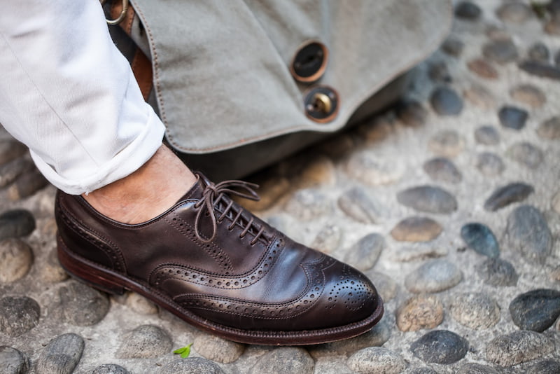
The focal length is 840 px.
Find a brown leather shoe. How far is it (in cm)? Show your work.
Location: (220, 270)
Edges: (58, 225), (380, 312)
Span in the image = sqrt((380 - 58)**2 + (312 - 225)**2) = 334 px
Physical span ~ 29.4 cm
Distance from the camera = focal length * physical span / span in the image = 840 * 29.4 / 334 = 73.9 cm
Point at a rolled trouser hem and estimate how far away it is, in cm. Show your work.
Location: (113, 164)
Edges: (55, 185), (162, 138)
Span in the image = sqrt((162 - 55)**2 + (185 - 138)**2) = 117 px
Physical span ~ 9.7 cm
Distance from the camera = focal length * physical span / span in the image = 840 * 9.7 / 117 = 69.6 cm
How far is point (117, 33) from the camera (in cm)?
76.5
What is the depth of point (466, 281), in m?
0.821
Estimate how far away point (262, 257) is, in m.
0.748
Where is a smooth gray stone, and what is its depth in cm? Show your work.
Location: (518, 348)
Edges: (486, 353), (553, 342)
Span in the image = sqrt((553 - 486)**2 + (353 - 342)**2) = 68 px
Physical span ~ 5.9 cm
Distance from the camera = focal length * physical span / span in the image = 840 * 5.9 / 68 = 72.9 cm
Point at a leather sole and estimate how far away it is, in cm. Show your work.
Location: (219, 330)
Edges: (62, 265), (367, 330)
Span in the image = sqrt((367 - 62)**2 + (330 - 265)**2) = 312 px
Physical span ~ 28.1 cm
Distance from the camera = focal length * physical span / span in the image = 840 * 28.1 / 312 = 75.7 cm
